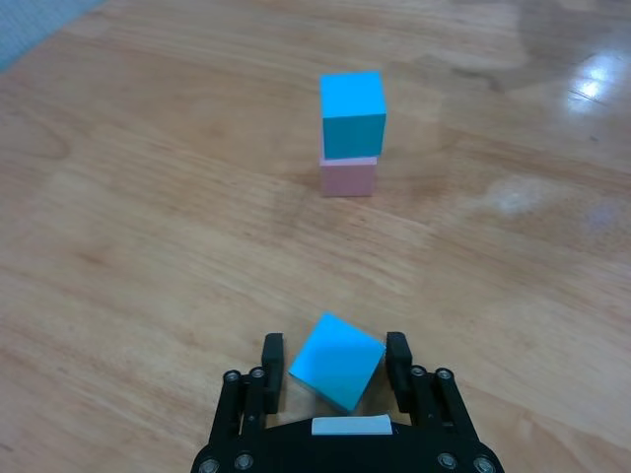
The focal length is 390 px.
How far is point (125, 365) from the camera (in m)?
0.191
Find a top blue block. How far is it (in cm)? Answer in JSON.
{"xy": [351, 94], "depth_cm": 18.6}
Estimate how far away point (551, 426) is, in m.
0.167
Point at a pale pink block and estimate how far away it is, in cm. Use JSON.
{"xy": [347, 177], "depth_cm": 21.3}
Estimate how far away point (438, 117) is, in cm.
25.4
